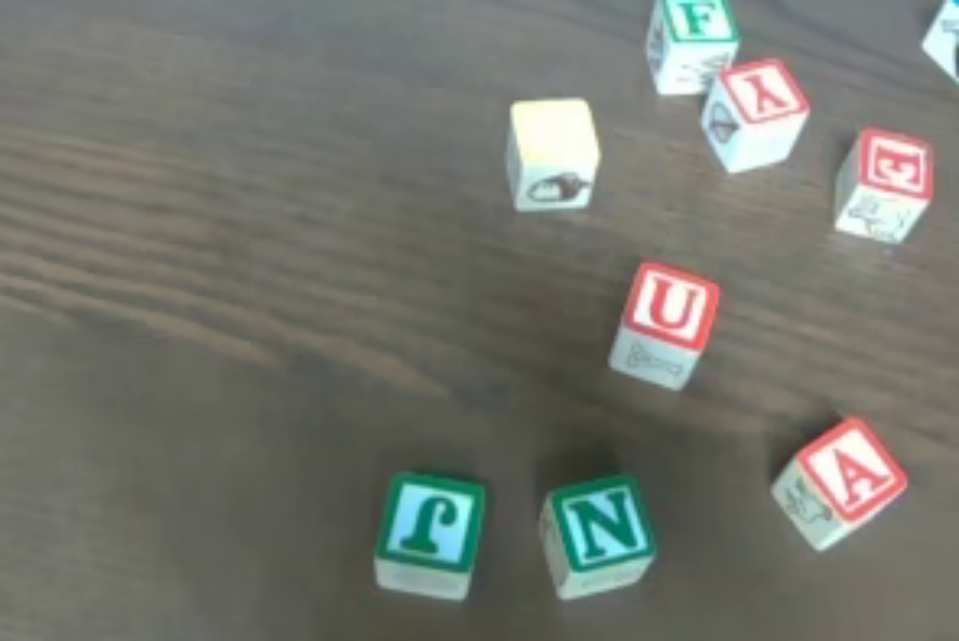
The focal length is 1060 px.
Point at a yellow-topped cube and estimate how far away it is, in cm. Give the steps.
Position in the image: (551, 151)
Edge pixels: (554, 102), (554, 209)
Size in pixels = 209 − 102 = 107 px
Actual size ≈ 4.1 cm
Distance = focal length × actual size / size in pixels = 1060 × 4.1 / 107 = 40.6 cm
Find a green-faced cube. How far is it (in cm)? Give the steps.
Position in the image: (427, 541)
Edge pixels: (420, 594), (439, 479)
Size in pixels = √((439 − 420)² + (594 − 479)²) = 117 px
Actual size ≈ 3.8 cm
Distance = focal length × actual size / size in pixels = 1060 × 3.8 / 117 = 34.4 cm
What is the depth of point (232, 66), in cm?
43.3
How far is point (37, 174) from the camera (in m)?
0.40
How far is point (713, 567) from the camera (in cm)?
36.7
